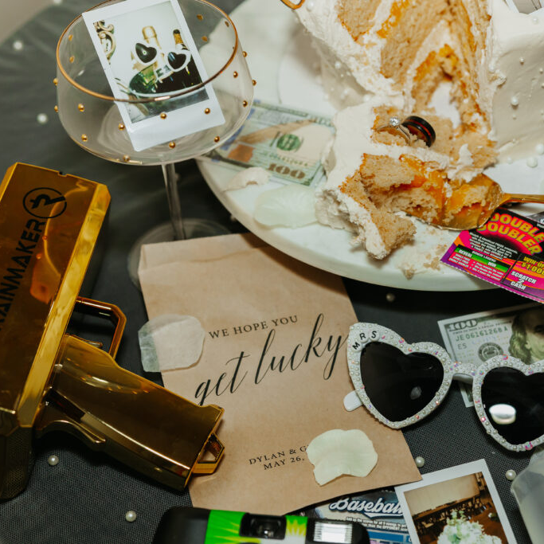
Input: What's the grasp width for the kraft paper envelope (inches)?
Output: 4.1 inches
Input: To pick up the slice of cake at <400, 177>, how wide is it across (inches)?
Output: 3.2 inches
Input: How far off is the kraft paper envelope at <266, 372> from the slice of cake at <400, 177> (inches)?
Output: 5.5 inches
